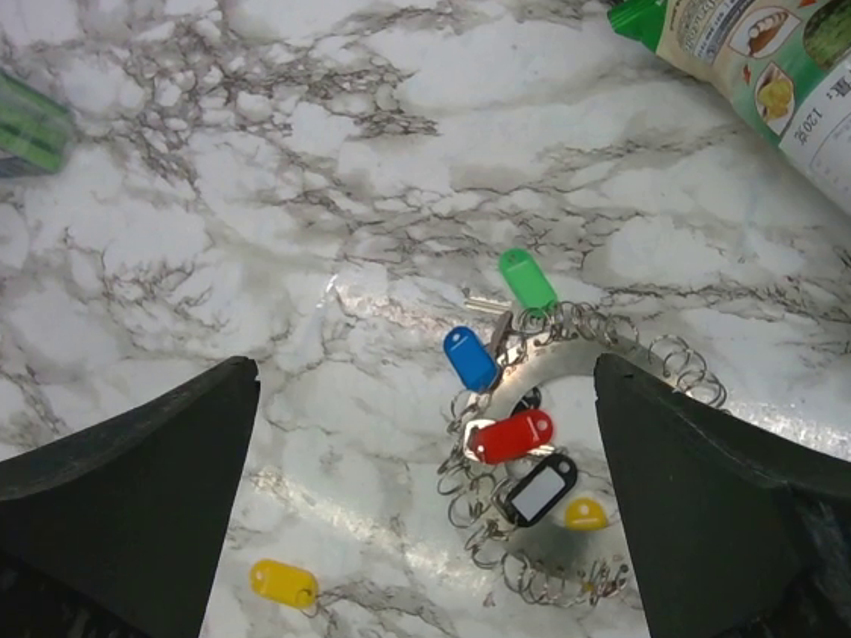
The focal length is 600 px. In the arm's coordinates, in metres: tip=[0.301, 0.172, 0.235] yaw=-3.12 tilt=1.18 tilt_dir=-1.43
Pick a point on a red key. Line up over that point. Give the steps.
Red key: pixel (511, 438)
Where the gripper would land: (546, 427)
Offset right in the image ≈ -0.020 m
Offset up in the image ≈ -0.007 m
Image right, in the arm's axes = (cos(yaw), sin(yaw)) = (cos(-3.12), sin(-3.12)) = (-1.000, -0.022)
Image up, in the arm's axes = (-sin(yaw), cos(yaw)) = (0.022, -1.000)
Move = offset right × image right + offset up × image up = -0.020 × (-1.000, -0.022) + (-0.007) × (0.022, -1.000) = (0.020, 0.007) m
Target = tip + move = (0.301, 0.172) + (0.020, 0.007) = (0.321, 0.179) m
Distance to move = √(0.020² + 0.007²) = 0.021 m
Lined up to begin with (within 0.02 m)? 0.021 ≥ 0.02, so no
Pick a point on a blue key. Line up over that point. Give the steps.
Blue key: pixel (470, 359)
Where the gripper would land: (546, 427)
Offset right in the image ≈ -0.042 m
Offset up in the image ≈ 0.041 m
Image right, in the arm's axes = (cos(yaw), sin(yaw)) = (cos(-3.12), sin(-3.12)) = (-1.000, -0.022)
Image up, in the arm's axes = (-sin(yaw), cos(yaw)) = (0.022, -1.000)
Move = offset right × image right + offset up × image up = -0.042 × (-1.000, -0.022) + 0.041 × (0.022, -1.000) = (0.043, -0.040) m
Target = tip + move = (0.301, 0.172) + (0.043, -0.040) = (0.344, 0.132) m
Distance to move = √(0.043² + (-0.040)²) = 0.059 m
Lined up to begin with (within 0.02 m)? 0.059 ≥ 0.02, so no
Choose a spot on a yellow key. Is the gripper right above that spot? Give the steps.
Yellow key: pixel (285, 584)
Where the gripper would land: (546, 427)
Offset right in the image ≈ -0.171 m
Offset up in the image ≈ -0.092 m
Image right, in the arm's axes = (cos(yaw), sin(yaw)) = (cos(-3.12), sin(-3.12)) = (-1.000, -0.022)
Image up, in the arm's axes = (-sin(yaw), cos(yaw)) = (0.022, -1.000)
Move = offset right × image right + offset up × image up = -0.171 × (-1.000, -0.022) + (-0.092) × (0.022, -1.000) = (0.169, 0.096) m
Target = tip + move = (0.301, 0.172) + (0.169, 0.096) = (0.470, 0.268) m
Distance to move = √(0.169² + 0.096²) = 0.194 m
Lined up (within 0.02 m)? 0.194 ≥ 0.02, so no
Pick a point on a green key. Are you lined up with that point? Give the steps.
Green key: pixel (521, 272)
Where the gripper would land: (546, 427)
Offset right in the image ≈ -0.010 m
Offset up in the image ≈ 0.095 m
Image right, in the arm's axes = (cos(yaw), sin(yaw)) = (cos(-3.12), sin(-3.12)) = (-1.000, -0.022)
Image up, in the arm's axes = (-sin(yaw), cos(yaw)) = (0.022, -1.000)
Move = offset right × image right + offset up × image up = -0.010 × (-1.000, -0.022) + 0.095 × (0.022, -1.000) = (0.012, -0.095) m
Target = tip + move = (0.301, 0.172) + (0.012, -0.095) = (0.313, 0.077) m
Distance to move = √(0.012² + (-0.095)²) = 0.096 m
Lined up (within 0.02 m)? 0.096 ≥ 0.02, so no
